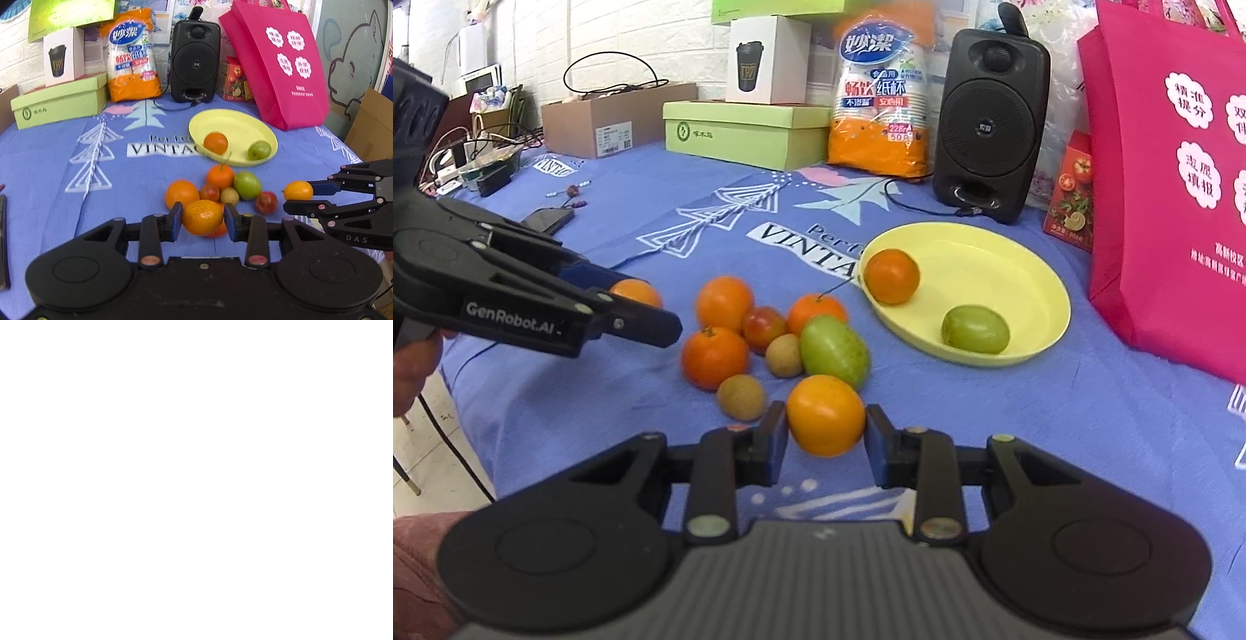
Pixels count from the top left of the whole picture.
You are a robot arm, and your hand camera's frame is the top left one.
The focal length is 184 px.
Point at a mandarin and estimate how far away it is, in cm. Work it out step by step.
Location: (202, 217)
Opposite edges: (202, 236), (203, 199)
Apparent size = sqrt((203 - 202)^2 + (236 - 199)^2) = 37 px
Physical size: about 2.9 cm
Distance = focal length * physical size / apparent size = 184 * 2.9 / 37 = 14.4 cm
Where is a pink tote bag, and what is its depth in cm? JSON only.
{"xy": [278, 66], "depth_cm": 41.6}
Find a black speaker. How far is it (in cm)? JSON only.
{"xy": [195, 64], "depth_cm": 41.8}
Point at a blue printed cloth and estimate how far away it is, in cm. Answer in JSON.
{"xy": [49, 172], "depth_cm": 22.7}
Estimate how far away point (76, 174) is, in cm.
23.8
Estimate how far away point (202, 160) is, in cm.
31.0
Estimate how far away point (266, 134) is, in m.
0.39
